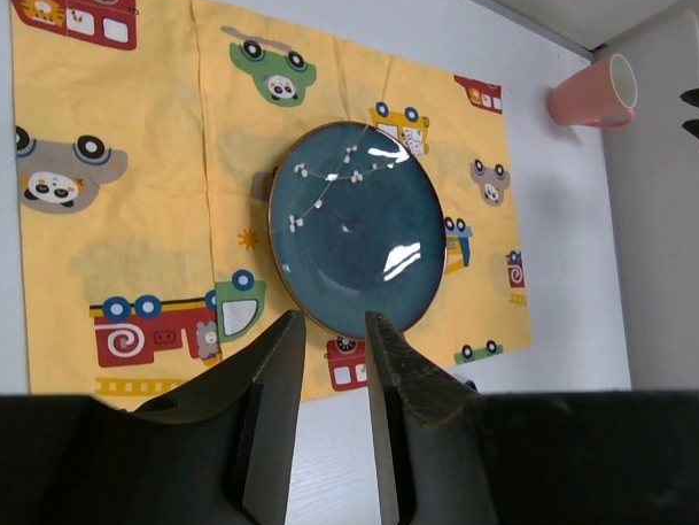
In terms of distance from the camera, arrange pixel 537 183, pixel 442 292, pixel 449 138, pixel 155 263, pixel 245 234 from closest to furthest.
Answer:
pixel 155 263
pixel 245 234
pixel 442 292
pixel 449 138
pixel 537 183

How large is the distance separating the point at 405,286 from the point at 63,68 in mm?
344

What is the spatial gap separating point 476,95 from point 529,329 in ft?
1.069

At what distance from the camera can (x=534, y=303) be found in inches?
24.83

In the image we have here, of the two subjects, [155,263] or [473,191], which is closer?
[155,263]

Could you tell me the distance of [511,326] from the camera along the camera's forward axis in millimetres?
594

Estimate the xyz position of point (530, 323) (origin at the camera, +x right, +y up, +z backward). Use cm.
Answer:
(25.1, -8.4, -61.9)

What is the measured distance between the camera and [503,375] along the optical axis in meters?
0.572

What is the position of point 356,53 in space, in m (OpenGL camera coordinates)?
(0.007, 0.228, -0.491)

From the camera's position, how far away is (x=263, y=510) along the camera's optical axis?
0.083 meters

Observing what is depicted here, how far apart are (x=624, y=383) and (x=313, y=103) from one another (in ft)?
2.294

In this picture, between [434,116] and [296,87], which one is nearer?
[296,87]

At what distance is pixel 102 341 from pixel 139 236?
81 mm

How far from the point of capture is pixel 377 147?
467mm

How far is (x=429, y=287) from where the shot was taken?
1.570 feet

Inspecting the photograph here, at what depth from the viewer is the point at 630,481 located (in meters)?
0.030

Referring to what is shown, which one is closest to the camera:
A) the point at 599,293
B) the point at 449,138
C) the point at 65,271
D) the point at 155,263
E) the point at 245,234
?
the point at 65,271

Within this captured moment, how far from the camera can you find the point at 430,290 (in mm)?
478

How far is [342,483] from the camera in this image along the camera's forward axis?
1.369 ft

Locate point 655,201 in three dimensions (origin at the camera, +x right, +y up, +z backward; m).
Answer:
(0.545, 0.108, -0.792)

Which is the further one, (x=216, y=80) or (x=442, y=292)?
(x=442, y=292)

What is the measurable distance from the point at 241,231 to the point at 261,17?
0.688 feet

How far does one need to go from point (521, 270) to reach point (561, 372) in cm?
16.9
